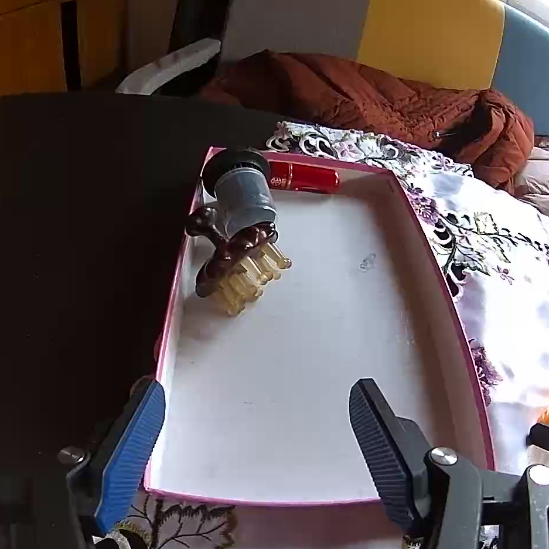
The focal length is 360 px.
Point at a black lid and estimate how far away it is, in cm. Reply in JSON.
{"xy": [229, 159], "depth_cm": 27.2}
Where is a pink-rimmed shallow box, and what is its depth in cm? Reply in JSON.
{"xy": [256, 426], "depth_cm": 19.0}
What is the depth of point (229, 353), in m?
0.22
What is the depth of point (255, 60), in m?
0.75
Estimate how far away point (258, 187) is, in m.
0.26
